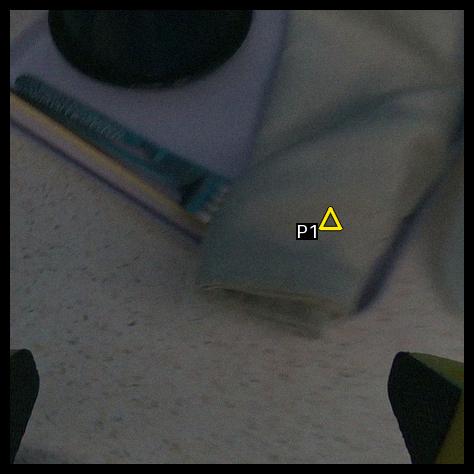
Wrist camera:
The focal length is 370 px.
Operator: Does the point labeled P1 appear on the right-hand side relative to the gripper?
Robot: Yes.
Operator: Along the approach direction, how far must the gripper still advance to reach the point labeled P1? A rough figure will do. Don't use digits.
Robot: Four inches.
